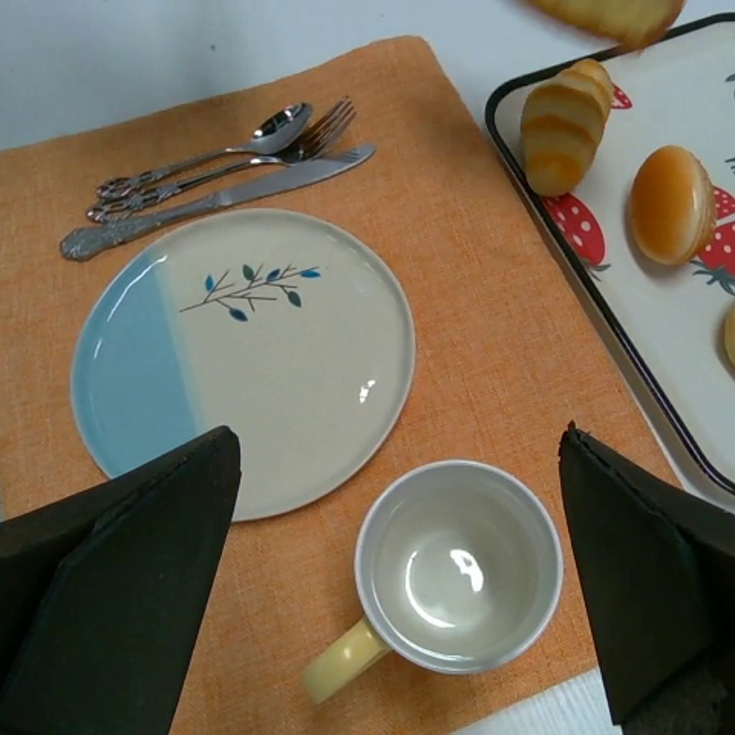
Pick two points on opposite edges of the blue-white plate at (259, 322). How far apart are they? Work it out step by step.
Real size ≈ 20.9 cm
Edge pixels: (95, 305), (399, 413)
Size in pixels = √((399 - 95)² + (413 - 305)²) = 323 px
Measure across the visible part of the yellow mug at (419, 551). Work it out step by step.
Real size ≈ 7.6 cm
Edge pixels: (405, 474), (443, 673)
Size in pixels = √((443 - 405)² + (673 - 474)²) = 203 px
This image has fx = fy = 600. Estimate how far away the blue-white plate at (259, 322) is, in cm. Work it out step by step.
Distance = focal length · real size / size in pixels = 600 · 20.9 / 323 = 38.8 cm
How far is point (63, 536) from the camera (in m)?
0.079
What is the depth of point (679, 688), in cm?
8.2
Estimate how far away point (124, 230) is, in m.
0.415
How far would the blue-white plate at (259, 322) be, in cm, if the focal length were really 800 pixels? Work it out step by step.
Distance = focal length · real size / size in pixels = 800 · 20.9 / 323 = 51.8 cm
